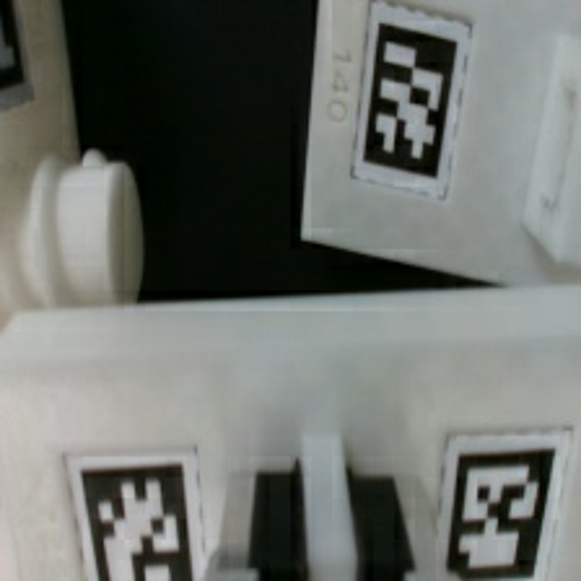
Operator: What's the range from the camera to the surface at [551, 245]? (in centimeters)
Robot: 9.9
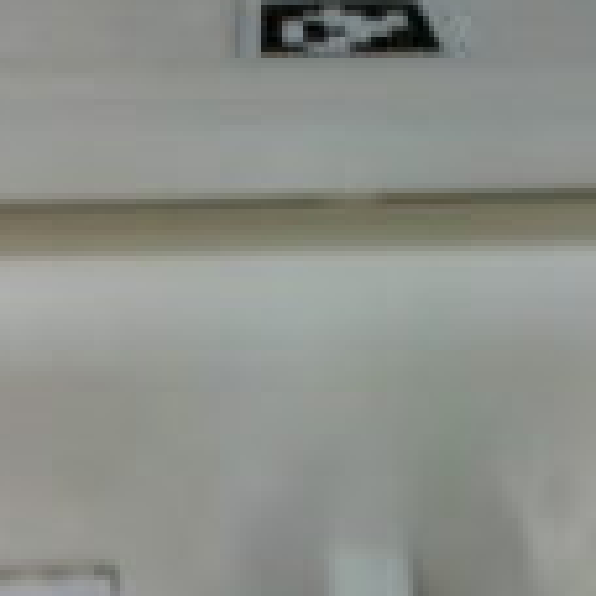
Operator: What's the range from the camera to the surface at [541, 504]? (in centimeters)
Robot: 7.4
